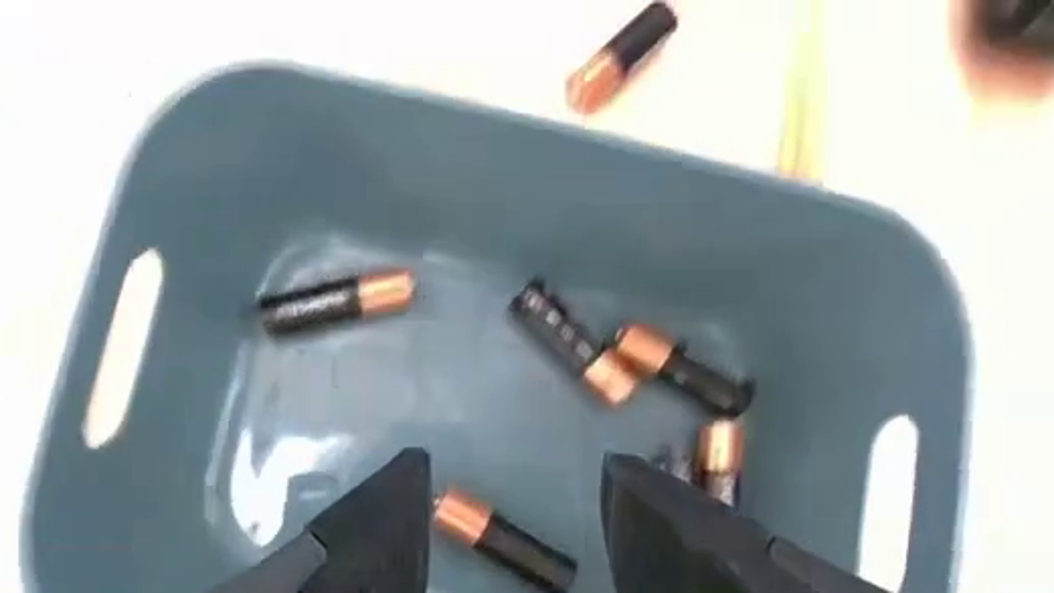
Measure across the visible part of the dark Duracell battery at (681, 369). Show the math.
Physical size ≈ 4.9 cm
Edge pixels: (617, 334), (746, 404)
Size in the image = √((746 − 617)² + (404 − 334)²) = 147 px
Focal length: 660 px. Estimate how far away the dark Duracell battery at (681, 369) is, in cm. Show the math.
Distance = focal length × physical size ÷ size in the image = 660 × 4.9 ÷ 147 = 22.0 cm
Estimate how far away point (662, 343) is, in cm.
21.6
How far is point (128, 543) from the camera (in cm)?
15.9
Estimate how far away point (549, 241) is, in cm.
20.8
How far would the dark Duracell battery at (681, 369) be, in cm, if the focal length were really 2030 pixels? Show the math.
Distance = focal length × physical size ÷ size in the image = 2030 × 4.9 ÷ 147 = 67.7 cm
